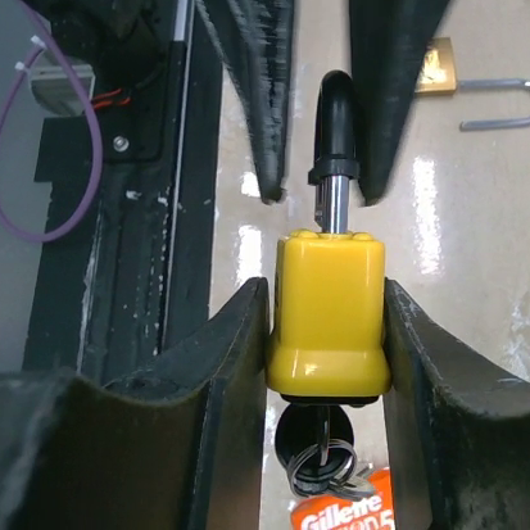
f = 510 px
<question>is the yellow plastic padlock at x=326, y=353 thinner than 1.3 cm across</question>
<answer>No.</answer>
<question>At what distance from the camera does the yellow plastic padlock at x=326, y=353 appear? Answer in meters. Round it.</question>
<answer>Around 0.11 m.</answer>
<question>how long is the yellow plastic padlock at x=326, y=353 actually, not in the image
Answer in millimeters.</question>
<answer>Around 35 mm.</answer>
